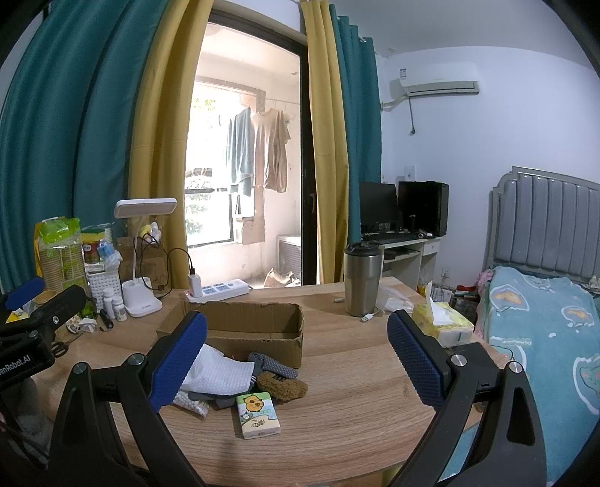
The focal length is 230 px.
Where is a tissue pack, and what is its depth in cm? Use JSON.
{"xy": [259, 414], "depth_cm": 22.7}
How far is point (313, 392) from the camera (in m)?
0.297
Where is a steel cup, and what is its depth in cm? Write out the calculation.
Pixel: (362, 279)
Opposite edges: (344, 278), (380, 280)
Size in the image = sqrt((380 - 344)^2 + (280 - 278)^2) = 36 px
True size: about 8.4 cm
Depth = focal length * true size / size in the image = 230 * 8.4 / 36 = 53.7 cm
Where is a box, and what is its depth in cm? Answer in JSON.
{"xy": [240, 330], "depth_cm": 45.8}
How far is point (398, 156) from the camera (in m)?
2.058
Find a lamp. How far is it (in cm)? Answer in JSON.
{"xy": [141, 299], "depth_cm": 52.0}
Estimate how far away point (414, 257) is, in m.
1.591
